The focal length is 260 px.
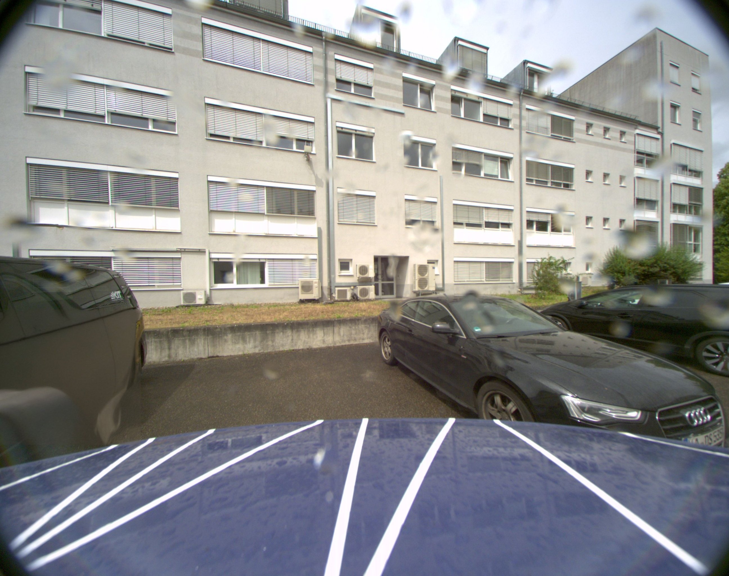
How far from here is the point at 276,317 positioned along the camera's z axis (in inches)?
307

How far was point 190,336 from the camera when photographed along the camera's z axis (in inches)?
208

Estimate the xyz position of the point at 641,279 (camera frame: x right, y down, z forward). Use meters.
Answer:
(13.04, -0.52, 12.12)

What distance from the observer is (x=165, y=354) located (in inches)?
203

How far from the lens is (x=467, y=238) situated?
1412cm

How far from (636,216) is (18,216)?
108 feet

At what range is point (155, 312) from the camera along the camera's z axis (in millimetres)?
9584

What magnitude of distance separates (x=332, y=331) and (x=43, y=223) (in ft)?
36.1

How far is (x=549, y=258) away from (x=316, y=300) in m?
14.6

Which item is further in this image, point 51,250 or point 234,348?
point 51,250

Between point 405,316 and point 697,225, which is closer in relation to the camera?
point 405,316

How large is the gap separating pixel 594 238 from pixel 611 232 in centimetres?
179

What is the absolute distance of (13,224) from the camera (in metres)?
8.38

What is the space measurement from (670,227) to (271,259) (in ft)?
95.3

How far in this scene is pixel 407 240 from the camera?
1278 cm

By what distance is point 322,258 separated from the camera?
11500mm

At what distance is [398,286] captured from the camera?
14.2 meters

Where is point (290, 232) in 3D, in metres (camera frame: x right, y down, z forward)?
(-3.28, -2.54, 11.21)

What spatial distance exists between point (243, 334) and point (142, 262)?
9.38 metres

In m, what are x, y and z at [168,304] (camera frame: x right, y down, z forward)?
(-7.54, 0.51, 9.76)

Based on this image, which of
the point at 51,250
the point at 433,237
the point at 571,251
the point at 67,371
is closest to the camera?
the point at 67,371

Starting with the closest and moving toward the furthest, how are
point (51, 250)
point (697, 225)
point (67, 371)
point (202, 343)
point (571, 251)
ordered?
point (67, 371), point (202, 343), point (51, 250), point (571, 251), point (697, 225)

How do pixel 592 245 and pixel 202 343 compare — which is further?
pixel 592 245
